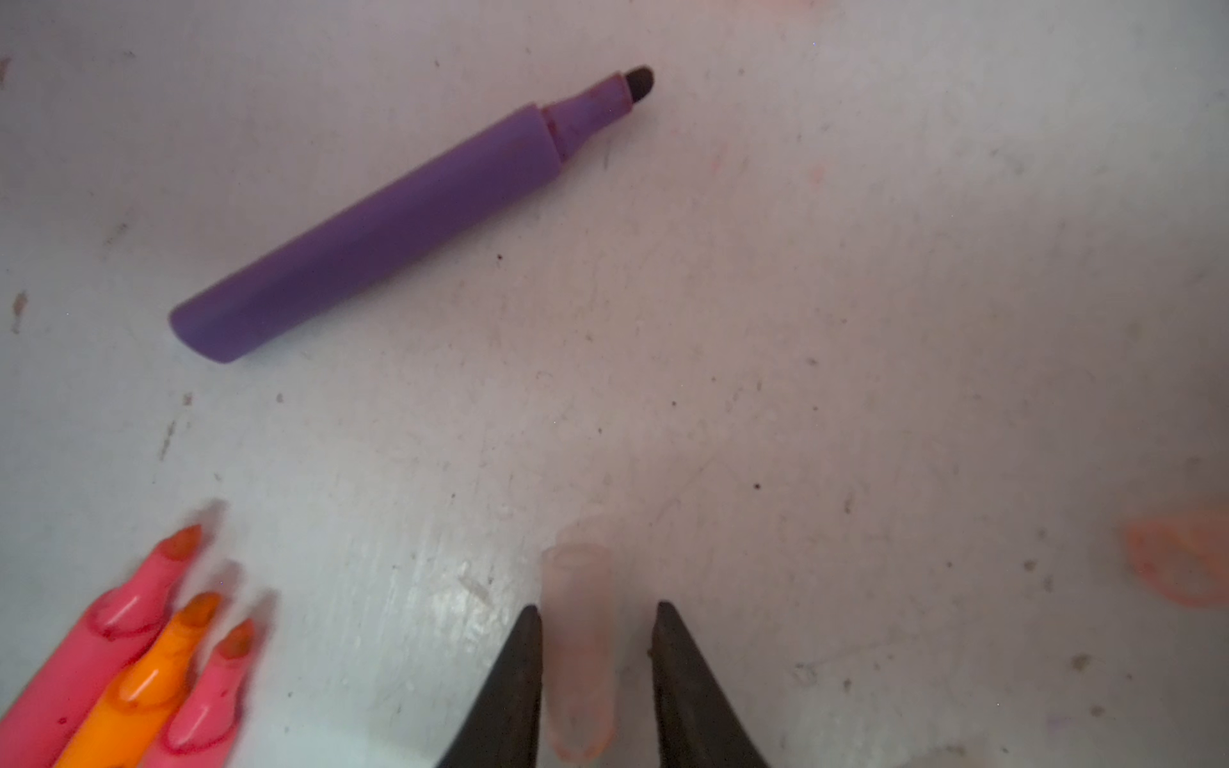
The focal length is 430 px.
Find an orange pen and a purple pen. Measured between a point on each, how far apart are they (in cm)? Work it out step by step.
Orange pen: pixel (147, 692), depth: about 9.6 cm
Purple pen: pixel (493, 169), depth: about 9.4 cm
Difference in the image plane: about 13.4 cm
Depth difference = 9.6 - 9.4 = 0.2 cm
Distance = sqrt(difference in the image plane^2 + depth difference^2) = sqrt(13.4^2 + 0.2^2) = 13.4 cm
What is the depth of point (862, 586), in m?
0.093
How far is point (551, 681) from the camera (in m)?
0.095
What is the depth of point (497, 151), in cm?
9.3
